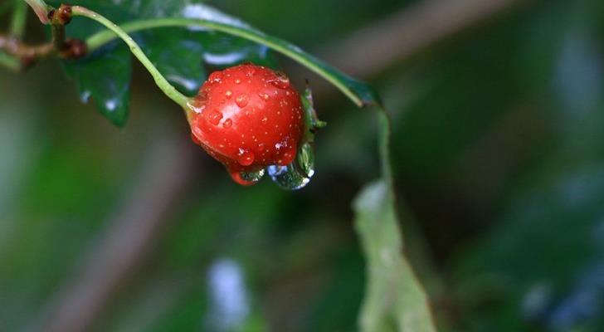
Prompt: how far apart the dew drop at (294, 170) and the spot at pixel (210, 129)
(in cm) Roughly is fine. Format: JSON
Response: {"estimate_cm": 1}

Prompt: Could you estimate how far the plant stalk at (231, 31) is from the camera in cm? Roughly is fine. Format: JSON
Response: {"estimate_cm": 12}

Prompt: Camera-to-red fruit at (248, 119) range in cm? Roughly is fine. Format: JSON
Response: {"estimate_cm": 11}

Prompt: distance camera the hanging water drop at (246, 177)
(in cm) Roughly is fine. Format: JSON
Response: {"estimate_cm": 12}

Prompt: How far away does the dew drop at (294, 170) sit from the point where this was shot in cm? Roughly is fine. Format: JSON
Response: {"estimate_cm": 12}

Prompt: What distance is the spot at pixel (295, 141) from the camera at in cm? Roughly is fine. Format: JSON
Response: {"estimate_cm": 12}

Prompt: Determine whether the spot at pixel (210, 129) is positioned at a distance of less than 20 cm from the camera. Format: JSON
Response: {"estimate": true}

